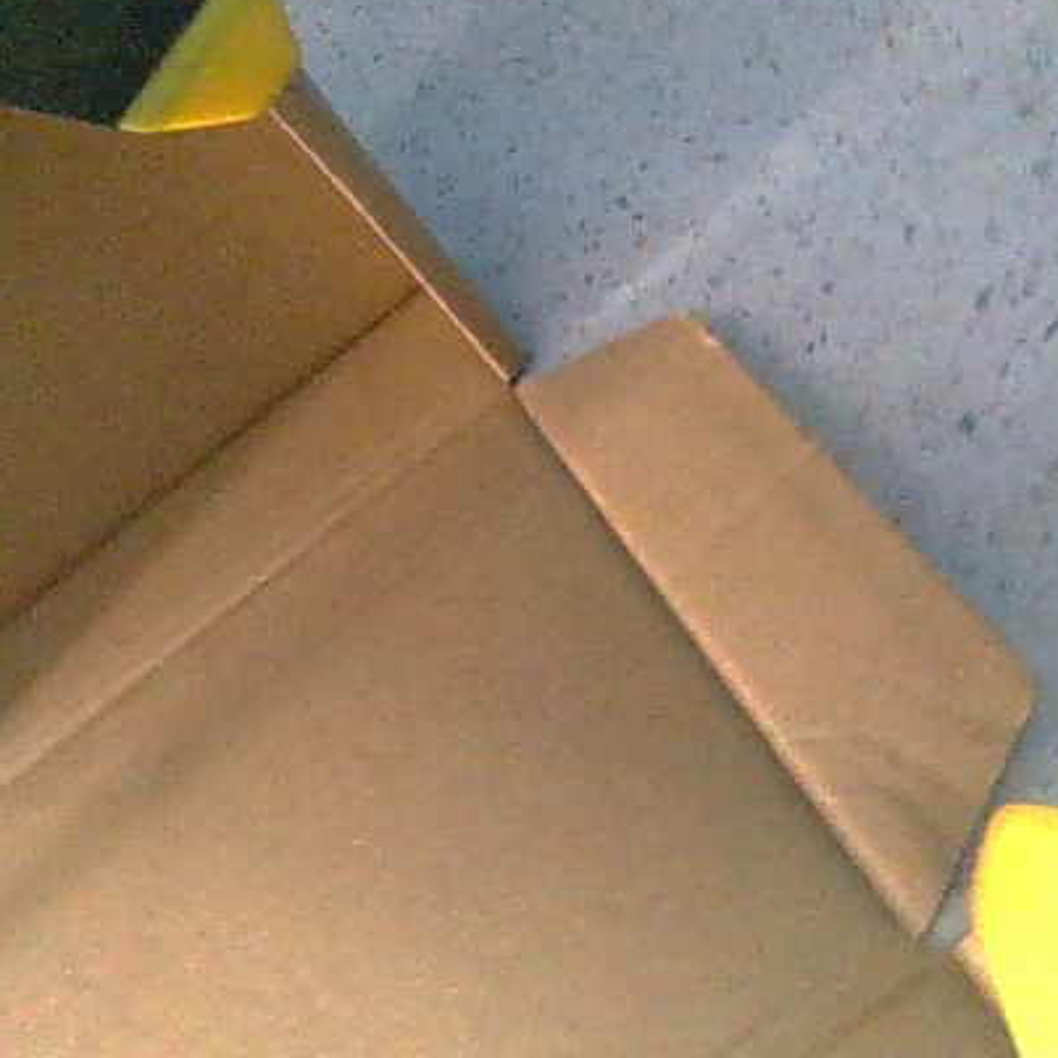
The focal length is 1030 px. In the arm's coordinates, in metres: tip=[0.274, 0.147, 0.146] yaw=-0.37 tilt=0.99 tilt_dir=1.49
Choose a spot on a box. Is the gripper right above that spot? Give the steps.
Box: pixel (414, 725)
Spot straight below the gripper: (751, 932)
Offset right in the picture ~ -0.075 m
Offset up in the picture ~ 0.049 m
Picture right, in the arm's axes = (cos(yaw), sin(yaw)) = (cos(-0.37), sin(-0.37)) = (0.932, -0.362)
Picture up, in the arm's axes = (-sin(yaw), cos(yaw)) = (0.362, 0.932)
Move = offset right * picture right + offset up * picture up = -0.075 * (0.932, -0.362) + 0.049 * (0.362, 0.932) = (-0.052, 0.073) m
New position = tip + move = (0.274, 0.147) + (-0.052, 0.073) = (0.222, 0.220) m
Length of the move = sqrt((-0.052)**2 + 0.073**2) = 0.090 m
Lined up (within 0.02 m)? 0.090 >= 0.02, so no
